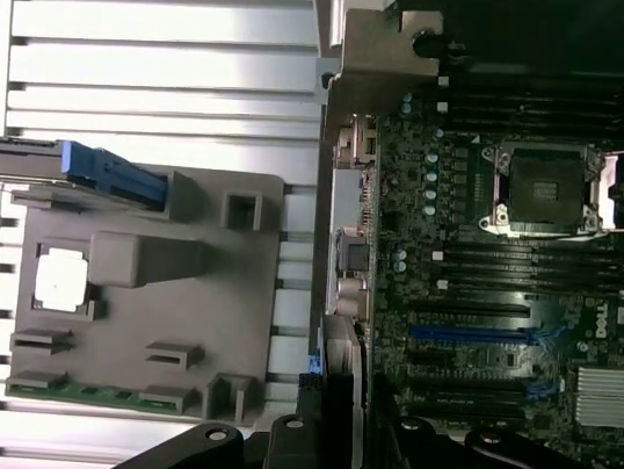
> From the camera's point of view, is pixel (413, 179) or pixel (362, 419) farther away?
Probably pixel (413, 179).
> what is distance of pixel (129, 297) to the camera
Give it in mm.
389 mm from the camera.
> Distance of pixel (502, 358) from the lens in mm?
352 mm or so.
